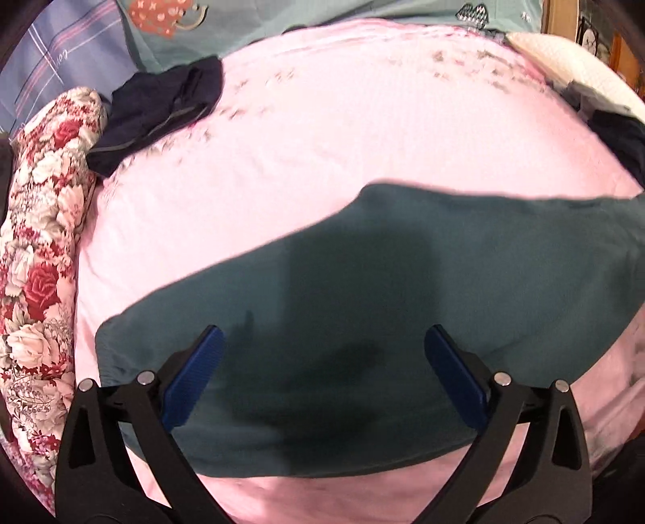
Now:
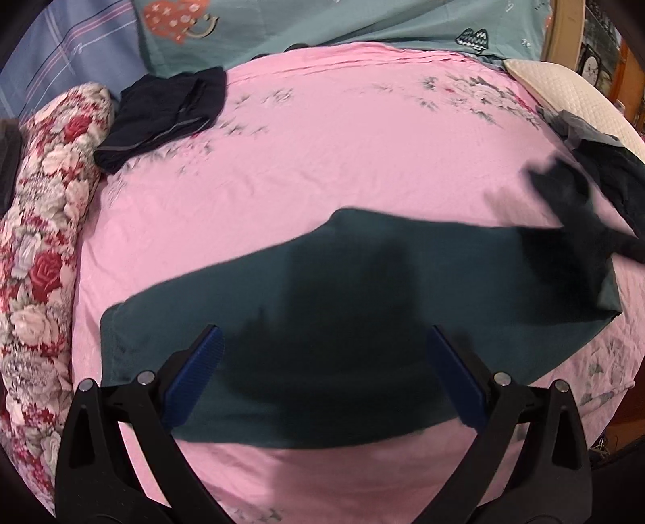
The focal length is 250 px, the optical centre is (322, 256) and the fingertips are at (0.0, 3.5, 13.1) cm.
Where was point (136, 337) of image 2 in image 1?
[134, 351]
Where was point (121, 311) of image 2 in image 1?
[118, 323]
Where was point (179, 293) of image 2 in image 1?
[180, 298]
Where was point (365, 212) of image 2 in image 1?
[398, 186]
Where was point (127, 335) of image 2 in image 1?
[124, 349]
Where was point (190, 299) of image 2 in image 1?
[194, 305]
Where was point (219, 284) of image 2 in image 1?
[228, 284]
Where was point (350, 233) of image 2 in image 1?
[380, 211]
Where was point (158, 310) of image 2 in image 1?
[157, 322]
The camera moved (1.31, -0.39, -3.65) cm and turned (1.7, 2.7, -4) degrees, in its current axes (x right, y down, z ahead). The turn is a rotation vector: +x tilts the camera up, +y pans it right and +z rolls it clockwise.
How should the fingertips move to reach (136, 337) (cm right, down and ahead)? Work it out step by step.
Match in image 1: (134, 351)
Lens distortion: noticeable, but triangulation still works here
Corrected for the turn = (134, 351) rotated by (-1.7, -2.7, 4) degrees = (106, 349)
Disparity in x = 106 - 136 = -30 px
Pixels from centre = 106 - 322 = -216 px
Depth = (focal length · move right - pixels from centre · move ahead) / disparity = (250 · 1.31 - (-216) · (-3.65)) / (-30) = (327.5 - 788.4) / (-30) = -460.9 / (-30) = 15.4 cm
Right of the camera ≈ -15.2 cm
Down from the camera ≈ 6.6 cm
From the fingertips = (right, down, depth) - fingertips = (-15.2, 6.6, 15.4) - (0.0, 3.5, 13.1) = (-15.2, 3.1, 2.3) cm
Would the fingertips close on that exact spot? no
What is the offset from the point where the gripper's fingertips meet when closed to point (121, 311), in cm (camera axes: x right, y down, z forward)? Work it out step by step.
Match in image 1: (118, 323)
Lens distortion: noticeable, but triangulation still works here
Corrected for the turn = (118, 323) rotated by (-1.7, -2.7, 4) degrees = (91, 318)
Disparity in x = 91 - 121 = -30 px
Pixels from centre = 91 - 322 = -231 px
Depth = (focal length · move right - pixels from centre · move ahead) / disparity = (250 · 1.31 - (-231) · (-3.65)) / (-30) = (327.5 - 843.15) / (-30) = -515.65 / (-30) = 17.2 cm
Right of the camera ≈ -18.6 cm
Down from the camera ≈ 5.1 cm
From the fingertips = (right, down, depth) - fingertips = (-18.6, 5.1, 17.2) - (0.0, 3.5, 13.1) = (-18.6, 1.6, 4.1) cm
Would the fingertips close on that exact spot? no
